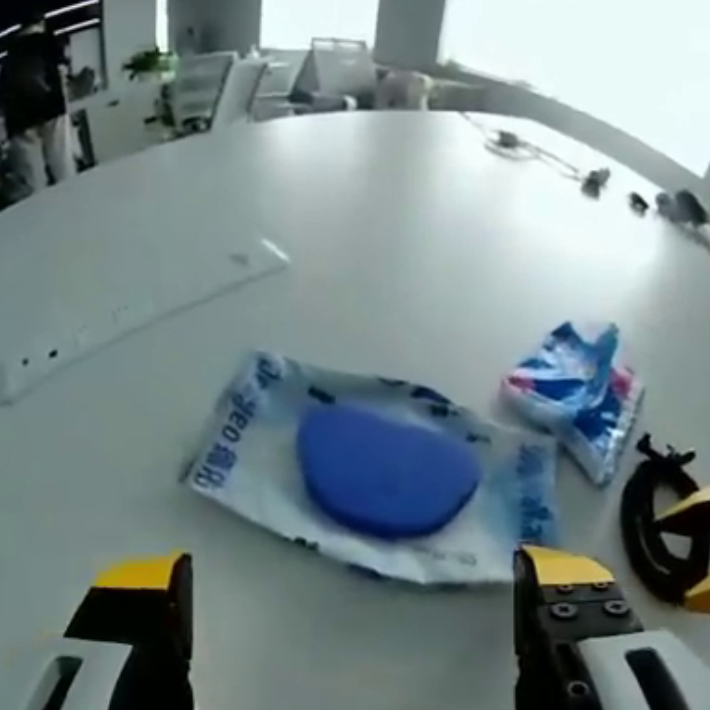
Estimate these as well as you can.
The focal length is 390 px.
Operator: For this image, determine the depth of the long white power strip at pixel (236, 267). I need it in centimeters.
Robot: 35.4 centimetres
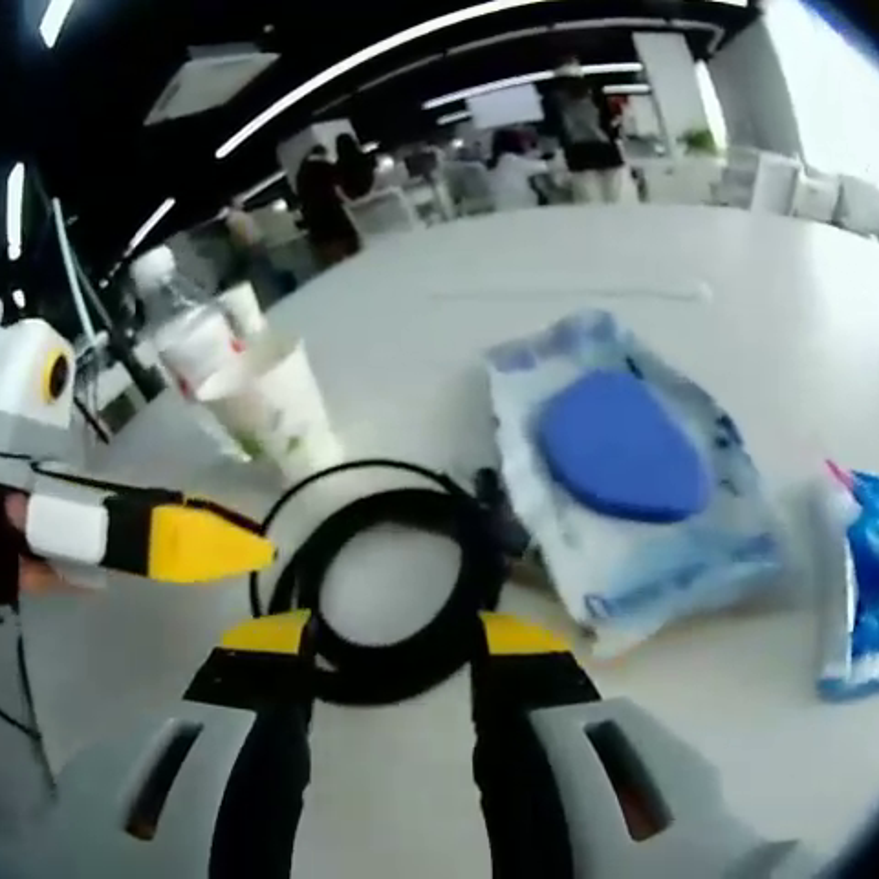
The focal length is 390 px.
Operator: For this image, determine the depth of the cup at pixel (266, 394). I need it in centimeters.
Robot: 19.7 centimetres
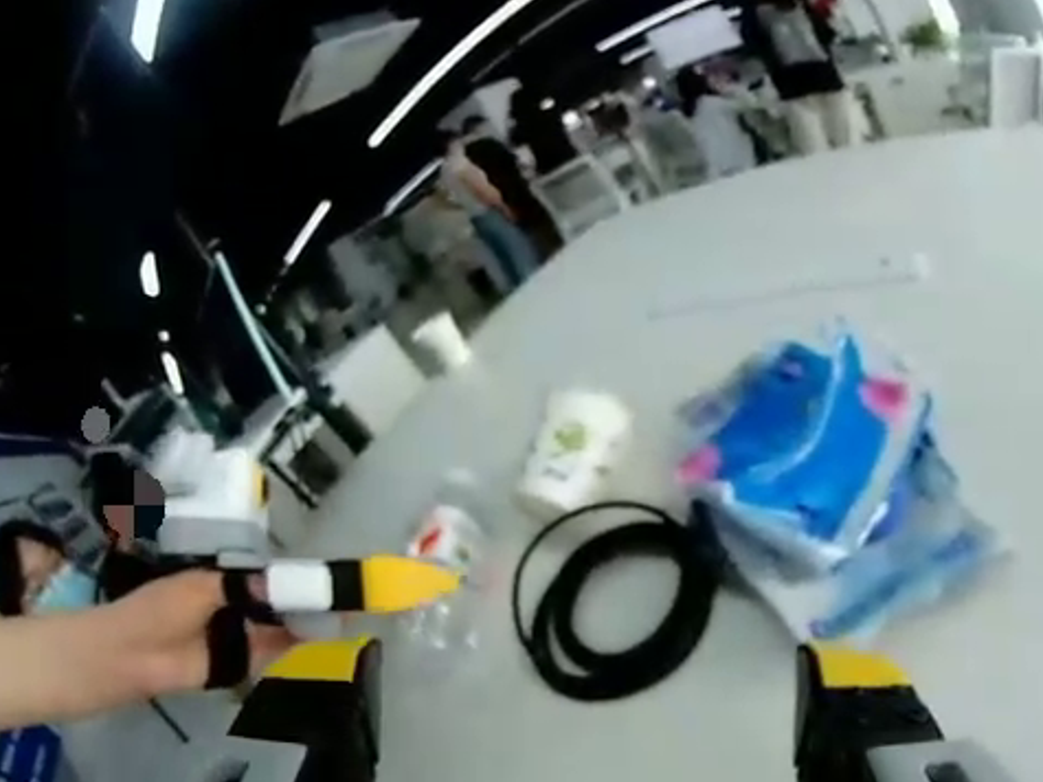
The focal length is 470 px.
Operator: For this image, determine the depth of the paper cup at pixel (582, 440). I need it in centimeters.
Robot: 29.5 centimetres
